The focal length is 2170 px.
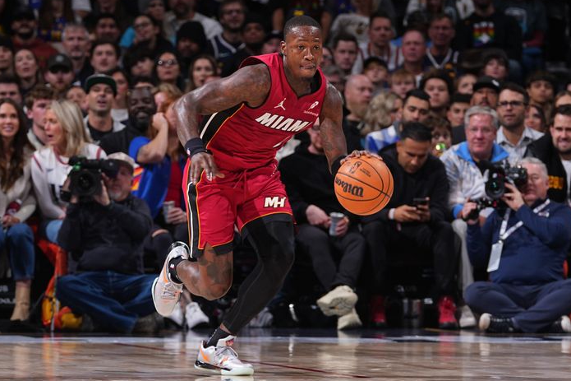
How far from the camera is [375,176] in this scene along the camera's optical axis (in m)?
10.5

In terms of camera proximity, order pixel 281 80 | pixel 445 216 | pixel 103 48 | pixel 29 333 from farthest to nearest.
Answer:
pixel 103 48, pixel 445 216, pixel 29 333, pixel 281 80

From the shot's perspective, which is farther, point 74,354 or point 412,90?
point 412,90

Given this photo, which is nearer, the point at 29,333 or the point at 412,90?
the point at 29,333

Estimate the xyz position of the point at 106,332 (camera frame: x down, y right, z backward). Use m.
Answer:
(1.03, -1.31, -15.85)

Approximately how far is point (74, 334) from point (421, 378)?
224 inches

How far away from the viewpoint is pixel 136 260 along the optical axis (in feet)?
53.1

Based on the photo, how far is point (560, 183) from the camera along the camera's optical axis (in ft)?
58.1

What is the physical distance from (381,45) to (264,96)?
1301cm

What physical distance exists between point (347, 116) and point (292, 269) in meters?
2.96

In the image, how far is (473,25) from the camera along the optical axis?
78.9 ft

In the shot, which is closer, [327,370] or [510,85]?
[327,370]

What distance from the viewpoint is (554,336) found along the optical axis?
15364mm

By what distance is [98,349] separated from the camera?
12780mm

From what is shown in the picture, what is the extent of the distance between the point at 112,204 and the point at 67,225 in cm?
41

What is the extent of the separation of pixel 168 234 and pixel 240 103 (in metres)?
6.61

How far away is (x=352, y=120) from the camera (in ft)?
65.5

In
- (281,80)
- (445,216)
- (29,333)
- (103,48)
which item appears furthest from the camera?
(103,48)

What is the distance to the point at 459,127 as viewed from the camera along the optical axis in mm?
19315

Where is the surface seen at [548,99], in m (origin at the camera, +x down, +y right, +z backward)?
(-0.87, 2.53, -20.84)

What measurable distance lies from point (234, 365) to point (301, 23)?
66.4 inches

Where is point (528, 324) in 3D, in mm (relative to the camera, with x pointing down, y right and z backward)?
(984, 1787, -15926)

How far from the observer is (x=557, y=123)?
17.7m
